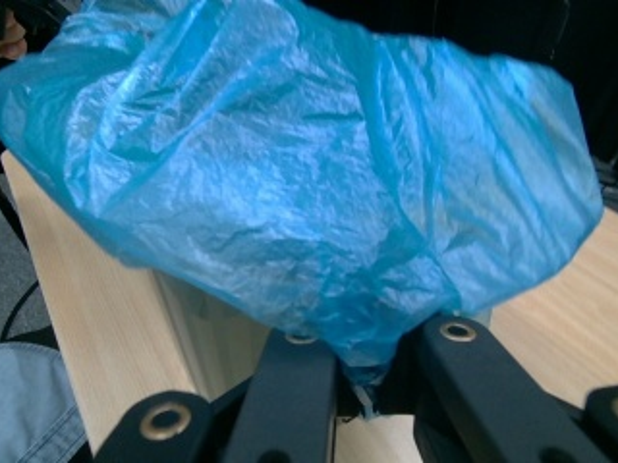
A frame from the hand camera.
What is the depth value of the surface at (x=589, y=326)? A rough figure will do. Close to 37 cm.
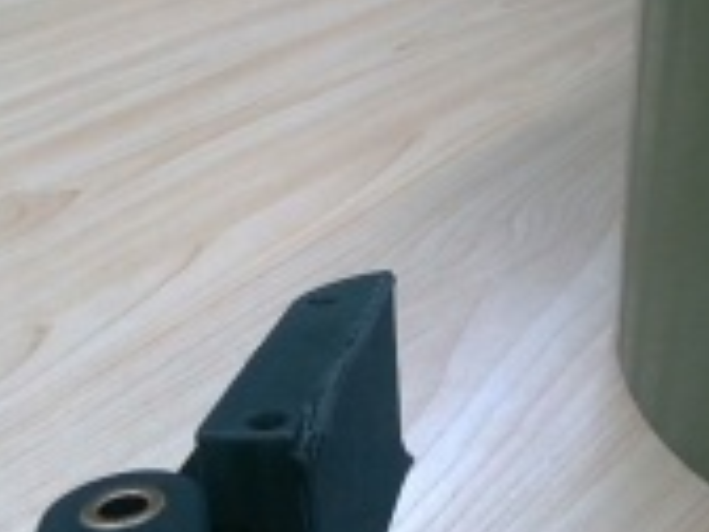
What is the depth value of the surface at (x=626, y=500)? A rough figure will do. Close to 27 cm.
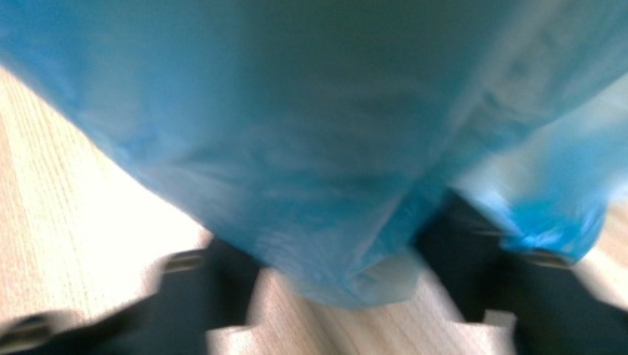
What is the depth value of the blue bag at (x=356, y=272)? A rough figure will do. Close to 11 cm.
